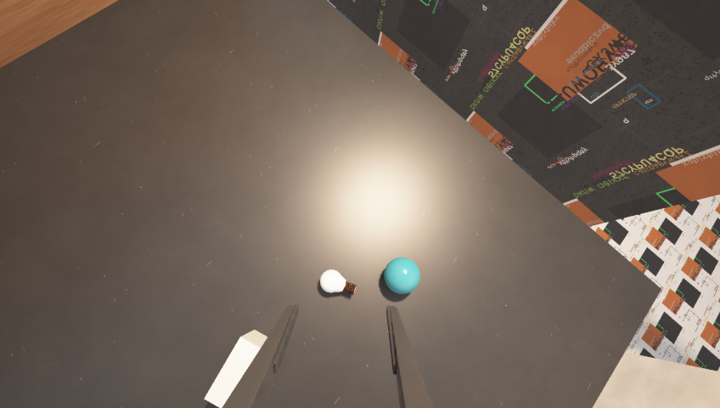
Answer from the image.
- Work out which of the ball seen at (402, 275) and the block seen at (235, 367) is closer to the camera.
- the block
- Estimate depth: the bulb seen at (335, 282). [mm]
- 361 millimetres
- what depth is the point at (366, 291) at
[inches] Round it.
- 15 inches
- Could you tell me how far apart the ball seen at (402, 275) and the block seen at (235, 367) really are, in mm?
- 191 millimetres
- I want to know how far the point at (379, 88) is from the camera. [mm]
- 467 millimetres
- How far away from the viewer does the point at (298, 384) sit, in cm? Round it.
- 35 centimetres
